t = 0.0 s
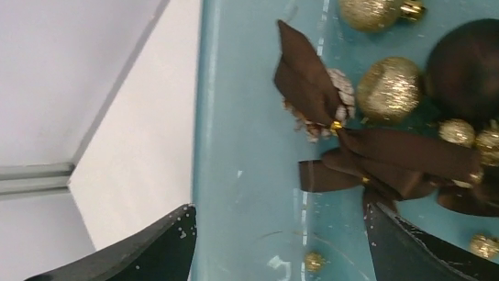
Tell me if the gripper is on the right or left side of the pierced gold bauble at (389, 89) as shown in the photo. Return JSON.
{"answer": "left"}
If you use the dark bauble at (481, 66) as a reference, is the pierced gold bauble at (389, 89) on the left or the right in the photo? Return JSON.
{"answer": "left"}
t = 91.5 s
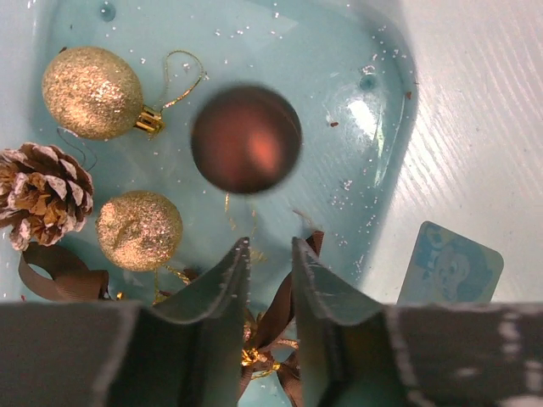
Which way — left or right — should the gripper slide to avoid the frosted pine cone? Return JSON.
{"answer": "right"}
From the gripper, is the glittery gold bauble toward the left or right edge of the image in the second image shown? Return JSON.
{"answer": "left"}
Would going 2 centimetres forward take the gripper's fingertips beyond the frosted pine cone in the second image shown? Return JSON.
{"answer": true}
